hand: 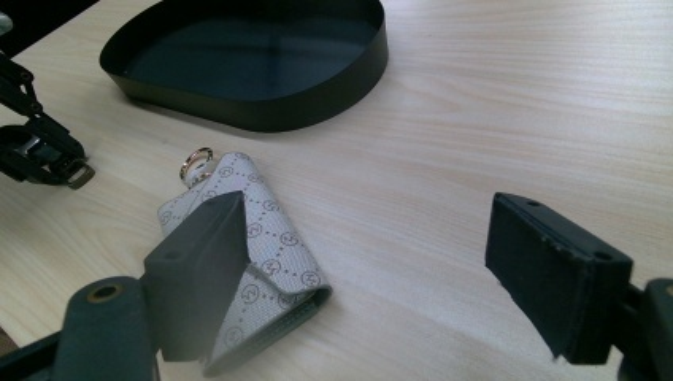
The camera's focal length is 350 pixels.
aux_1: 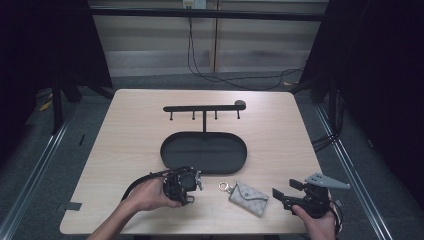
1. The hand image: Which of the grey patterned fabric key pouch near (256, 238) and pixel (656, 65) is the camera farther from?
pixel (656, 65)
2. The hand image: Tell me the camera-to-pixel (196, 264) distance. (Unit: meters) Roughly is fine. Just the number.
0.07
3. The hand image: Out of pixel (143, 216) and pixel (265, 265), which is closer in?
pixel (265, 265)
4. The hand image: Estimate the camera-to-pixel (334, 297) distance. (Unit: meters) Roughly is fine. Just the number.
0.17
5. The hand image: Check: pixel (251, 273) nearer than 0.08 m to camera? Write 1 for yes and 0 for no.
0
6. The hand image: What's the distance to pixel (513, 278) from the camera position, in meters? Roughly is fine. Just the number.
0.08
